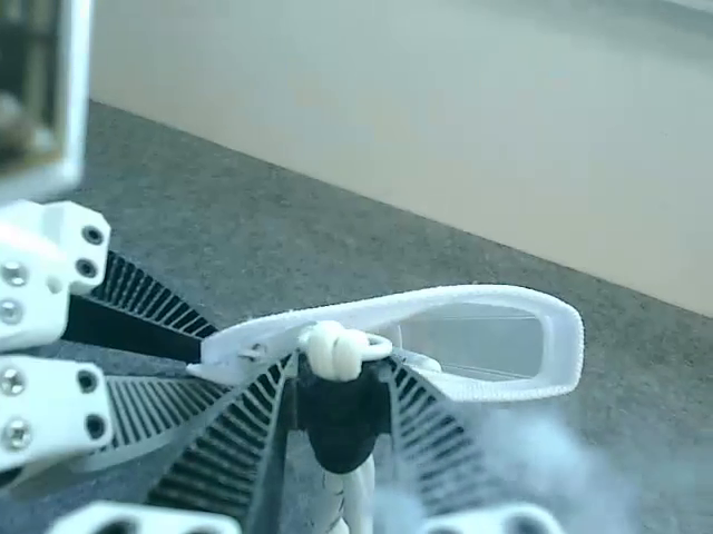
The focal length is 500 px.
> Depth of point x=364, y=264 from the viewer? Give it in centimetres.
~46.5cm
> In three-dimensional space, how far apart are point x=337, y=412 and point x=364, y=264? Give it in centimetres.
~34.6cm
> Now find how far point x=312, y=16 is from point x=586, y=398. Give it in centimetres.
~41.4cm
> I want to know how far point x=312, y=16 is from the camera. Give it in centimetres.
~47.7cm
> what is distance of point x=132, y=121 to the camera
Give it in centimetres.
~59.7cm
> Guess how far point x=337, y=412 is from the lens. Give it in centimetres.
~12.1cm
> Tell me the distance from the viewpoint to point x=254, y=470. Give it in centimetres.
~9.1cm
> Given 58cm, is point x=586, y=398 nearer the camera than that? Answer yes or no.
yes
